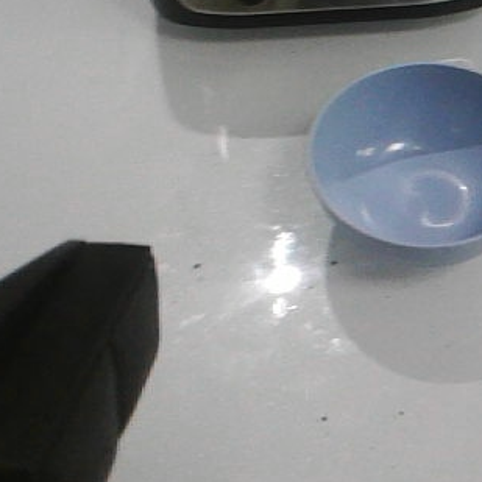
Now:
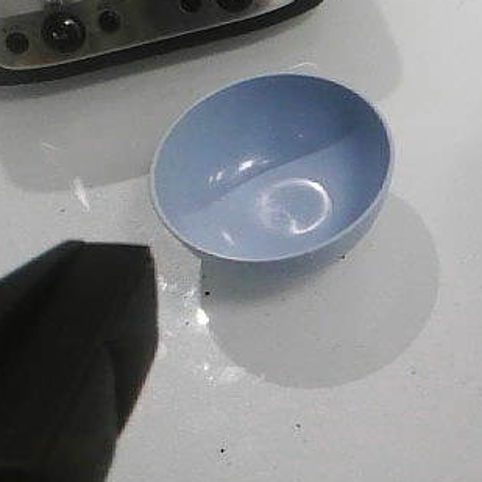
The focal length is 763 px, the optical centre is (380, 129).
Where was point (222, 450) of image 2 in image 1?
[323, 418]
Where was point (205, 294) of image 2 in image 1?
[331, 262]
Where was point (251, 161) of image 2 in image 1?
[402, 144]
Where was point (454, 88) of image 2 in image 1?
out of view
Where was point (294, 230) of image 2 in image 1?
[428, 221]
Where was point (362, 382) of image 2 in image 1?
[471, 387]
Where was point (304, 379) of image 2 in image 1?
[415, 369]
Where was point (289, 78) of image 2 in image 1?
[455, 72]
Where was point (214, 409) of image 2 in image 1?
[324, 374]
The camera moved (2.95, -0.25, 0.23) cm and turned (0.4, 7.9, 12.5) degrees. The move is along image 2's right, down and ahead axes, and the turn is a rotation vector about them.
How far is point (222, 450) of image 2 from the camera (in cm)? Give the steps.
Match in image 1: (323, 418)
Lens distortion: small
With the camera's turn undone = (323, 418) rotated by (-0.4, -7.9, -12.5) degrees = (282, 445)
Shift in x = 282 − 222 = 60 px
Pixels from centre = 282 − 380 = -98 px
Depth = (focal length × move right − pixels from centre × move ahead) ÷ shift = (763 × 2.95 − (-98) × 0.23) ÷ 60 = (2250.85 − (-22.54)) ÷ 60 = 2273.39 ÷ 60 = 37.9 cm
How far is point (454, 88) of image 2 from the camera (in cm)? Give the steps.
Match in image 1: out of view, so can't triangulate
Depth ≈ 52.7 cm
